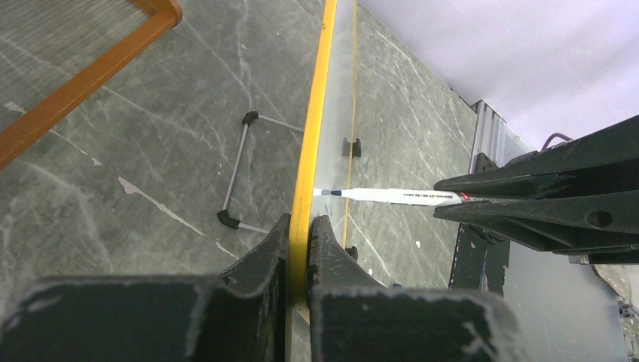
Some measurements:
Q: Follow the gripper's pointing line: does it get within 40 millimetres of the white marker at <424, 197>? Return a boolean.
A: False
Q: Is the gripper going to be short of the white marker at <424, 197> even after moving 16 millimetres in the direction it points? Return a boolean.
A: True
